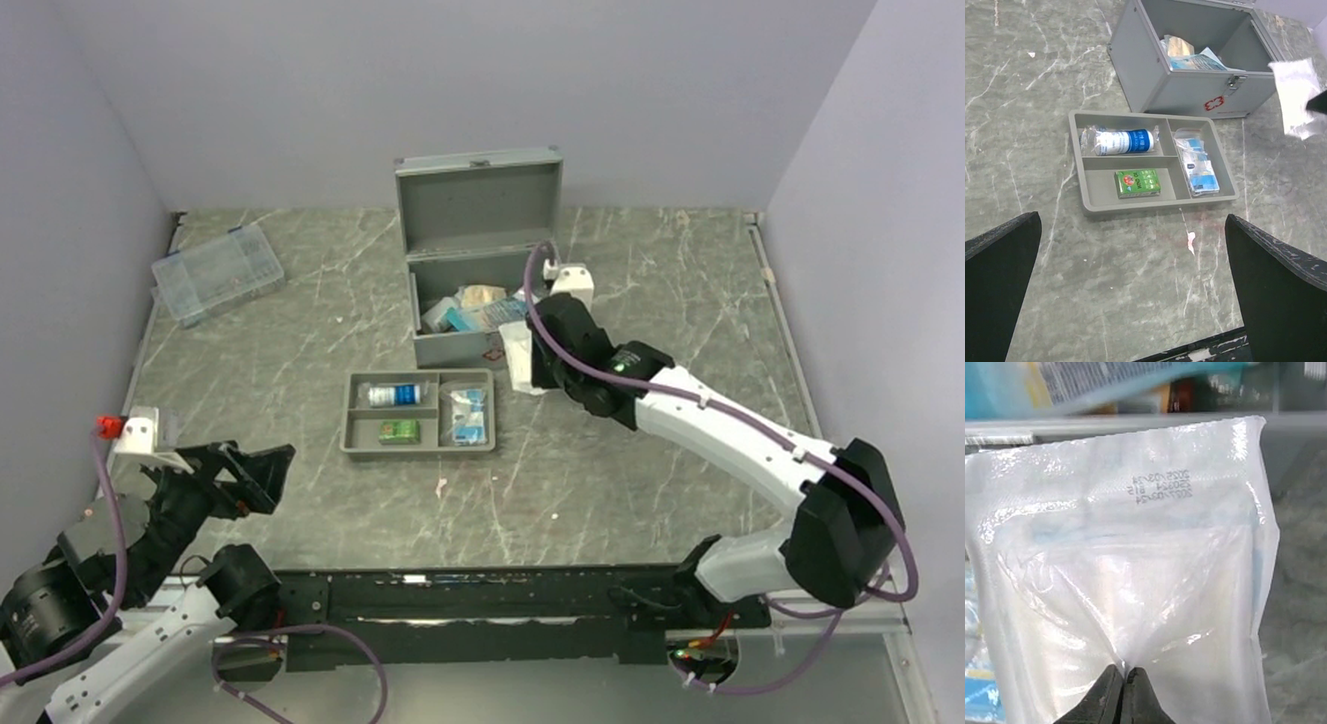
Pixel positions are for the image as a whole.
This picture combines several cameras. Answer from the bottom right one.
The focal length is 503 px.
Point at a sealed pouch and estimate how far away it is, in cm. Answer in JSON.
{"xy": [1129, 570], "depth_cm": 14.3}
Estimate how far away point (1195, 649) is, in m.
0.144
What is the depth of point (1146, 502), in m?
0.140
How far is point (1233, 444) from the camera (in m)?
0.137
